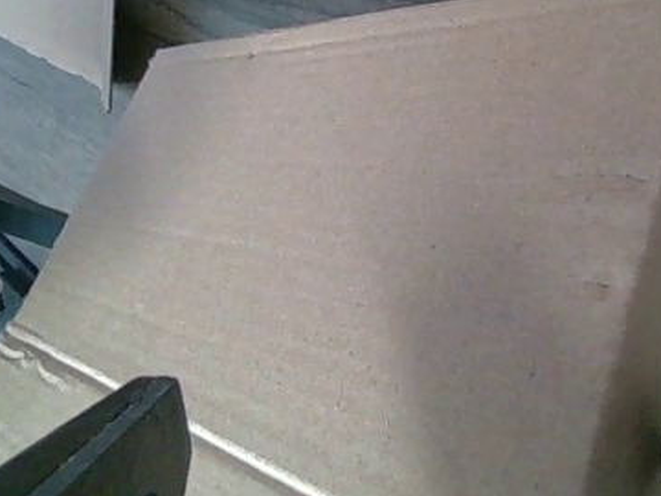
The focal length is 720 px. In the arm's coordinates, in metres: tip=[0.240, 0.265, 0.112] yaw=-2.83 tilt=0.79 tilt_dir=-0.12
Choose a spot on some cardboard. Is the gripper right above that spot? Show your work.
Cardboard: at (426, 250)
Going straight down, the gripper lands at: (434, 415)
Gap right in the image ≈ -0.014 m
Gap up in the image ≈ 0.017 m
Image right, in the arm's axes = (cos(yaw), sin(yaw)) = (cos(-2.83), sin(-2.83)) = (-0.952, -0.307)
Image up, in the arm's axes = (-sin(yaw), cos(yaw)) = (0.307, -0.952)
Move = gap right · image right + gap up · image up = -0.014 · (-0.952, -0.307) + 0.017 · (0.307, -0.952) = (0.019, -0.012) m
Target = tip + move = (0.240, 0.265) + (0.019, -0.012) = (0.259, 0.253) m
Length of the move = √(0.019² + (-0.012)²) = 0.022 m
Lined up (within 0.02 m)? 0.022 ≥ 0.02, so no
